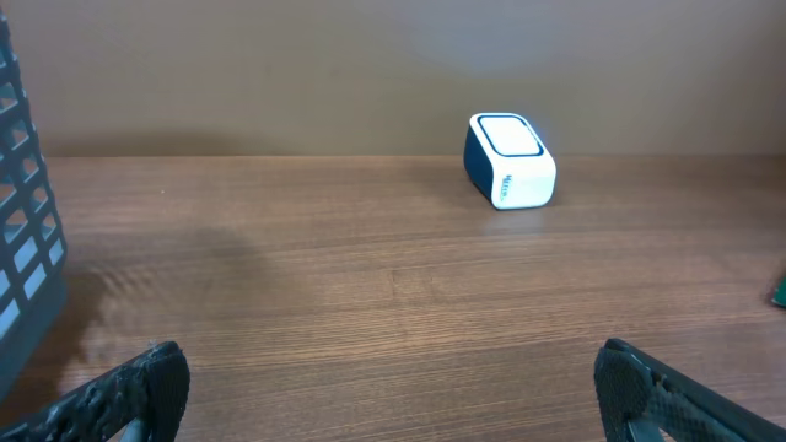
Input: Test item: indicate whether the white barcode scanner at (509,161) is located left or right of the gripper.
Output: Right
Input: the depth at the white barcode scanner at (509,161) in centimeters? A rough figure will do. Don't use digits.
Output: Forty-eight centimetres
